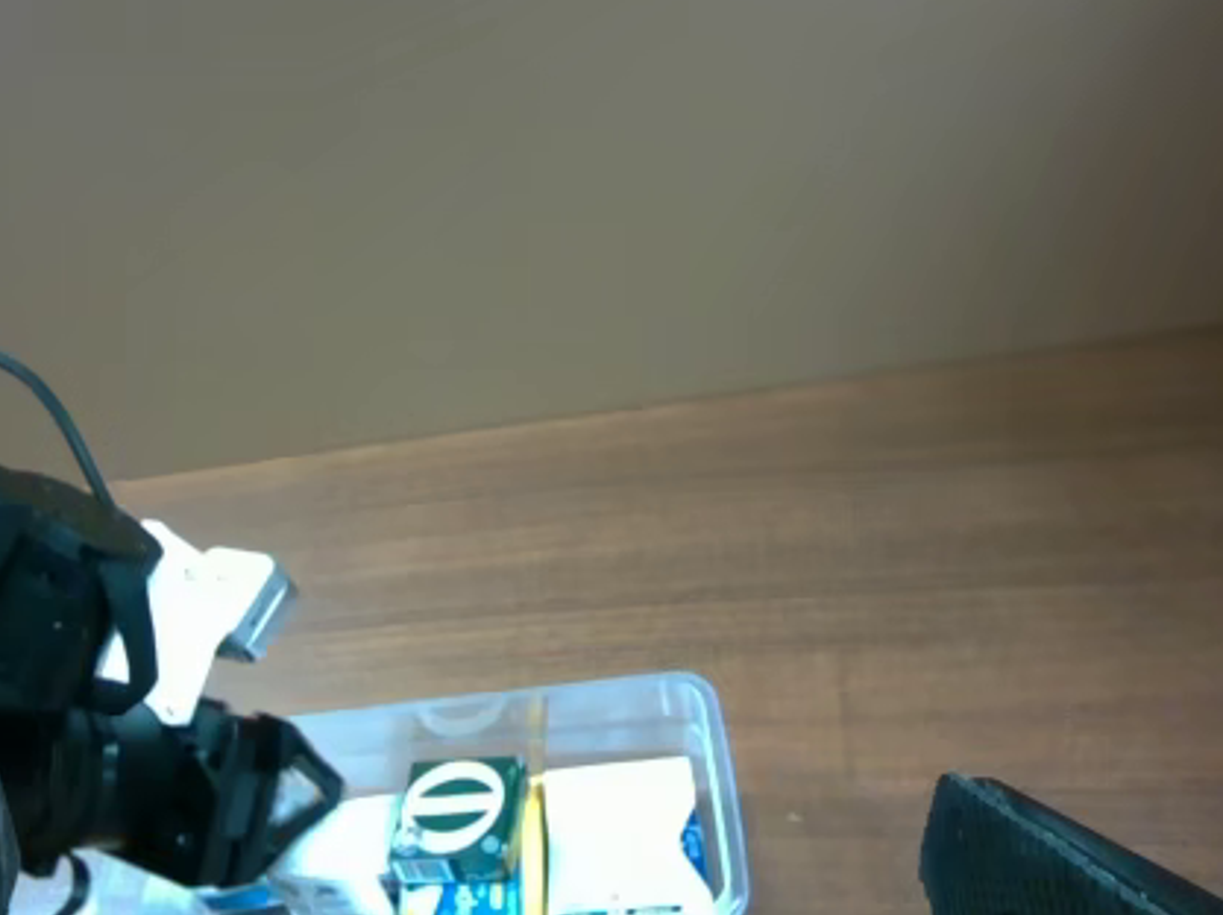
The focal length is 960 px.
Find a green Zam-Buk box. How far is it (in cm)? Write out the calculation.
Location: (458, 810)
Edge pixels: (397, 821), (517, 821)
Span in pixels = 517 - 397 = 120 px
Physical span ≈ 6.4 cm
Depth = focal length × physical span / span in pixels = 960 × 6.4 / 120 = 51.2 cm
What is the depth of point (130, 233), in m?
0.771
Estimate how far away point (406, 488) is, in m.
0.831
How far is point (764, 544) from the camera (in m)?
0.674
